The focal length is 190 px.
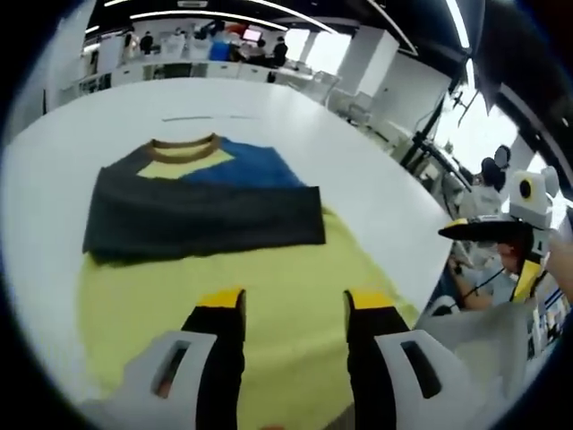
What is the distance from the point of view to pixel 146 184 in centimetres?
19.5

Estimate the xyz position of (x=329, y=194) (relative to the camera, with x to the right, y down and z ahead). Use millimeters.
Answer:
(59, -27, 321)

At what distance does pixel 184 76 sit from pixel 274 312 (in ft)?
11.218

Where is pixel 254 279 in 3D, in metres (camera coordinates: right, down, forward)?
(-0.039, 0.068, 0.176)

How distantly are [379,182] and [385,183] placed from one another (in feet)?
0.099

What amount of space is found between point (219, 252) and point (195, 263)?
0.029m

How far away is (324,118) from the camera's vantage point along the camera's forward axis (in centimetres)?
69.1

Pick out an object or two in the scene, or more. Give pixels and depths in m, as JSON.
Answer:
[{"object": "yellow template", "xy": [269, 287], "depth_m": 0.176}, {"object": "folded T-shirt", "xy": [210, 188], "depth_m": 0.234}, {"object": "white table", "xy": [358, 171], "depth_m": 0.434}, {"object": "white worktop", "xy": [340, 153], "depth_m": 0.476}, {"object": "garment", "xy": [205, 223], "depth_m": 0.192}]

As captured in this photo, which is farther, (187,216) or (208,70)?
(208,70)

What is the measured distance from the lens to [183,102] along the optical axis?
42.9 centimetres

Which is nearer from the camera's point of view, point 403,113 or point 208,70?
point 208,70

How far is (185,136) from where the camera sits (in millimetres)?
309

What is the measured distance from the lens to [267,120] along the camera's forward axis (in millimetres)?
478

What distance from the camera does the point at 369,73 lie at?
307.1 centimetres

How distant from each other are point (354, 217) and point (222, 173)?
0.220 m

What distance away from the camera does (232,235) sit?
0.198m

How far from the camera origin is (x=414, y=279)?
0.803 ft

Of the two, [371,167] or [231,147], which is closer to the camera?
[231,147]
